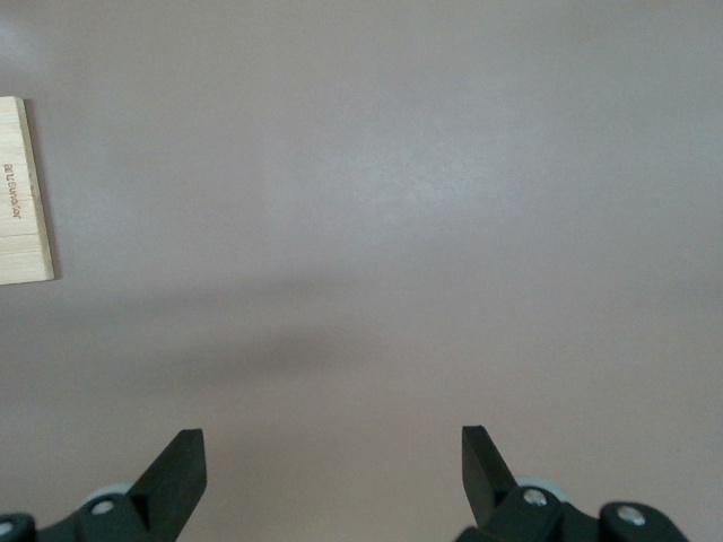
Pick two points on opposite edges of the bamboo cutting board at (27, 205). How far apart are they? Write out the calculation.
Physical size ≈ 21.3 cm
Endpoints: (27, 117), (27, 281)
Apparent size = 281 - 117 = 164 px
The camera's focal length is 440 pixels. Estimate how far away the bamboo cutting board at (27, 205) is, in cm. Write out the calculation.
Distance = focal length · physical size / apparent size = 440 · 21.3 / 164 = 57.1 cm
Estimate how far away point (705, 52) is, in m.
0.580
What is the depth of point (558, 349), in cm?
62.6
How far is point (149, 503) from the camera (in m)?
0.113
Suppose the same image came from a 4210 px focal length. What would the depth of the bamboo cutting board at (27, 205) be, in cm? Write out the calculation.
Distance = focal length · physical size / apparent size = 4210 · 21.3 / 164 = 546.8 cm
